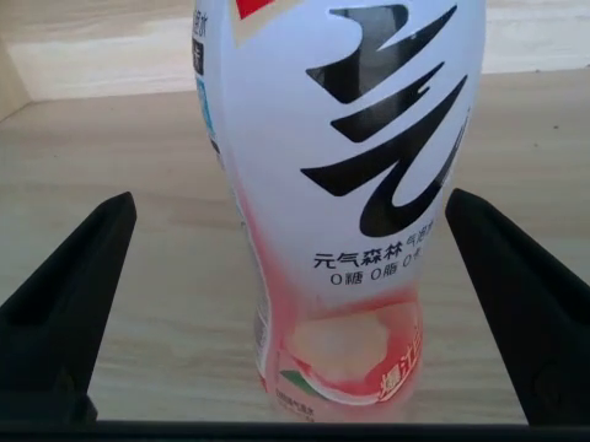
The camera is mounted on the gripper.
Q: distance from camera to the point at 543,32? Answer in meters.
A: About 0.407 meters
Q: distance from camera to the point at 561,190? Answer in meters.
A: About 0.279 meters
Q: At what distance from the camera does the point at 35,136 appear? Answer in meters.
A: About 0.444 meters
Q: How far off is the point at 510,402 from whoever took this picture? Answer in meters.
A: About 0.166 meters
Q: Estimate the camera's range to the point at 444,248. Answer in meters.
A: About 0.240 meters
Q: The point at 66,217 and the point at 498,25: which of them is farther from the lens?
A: The point at 498,25
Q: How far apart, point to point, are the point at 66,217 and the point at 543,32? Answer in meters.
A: About 0.466 meters
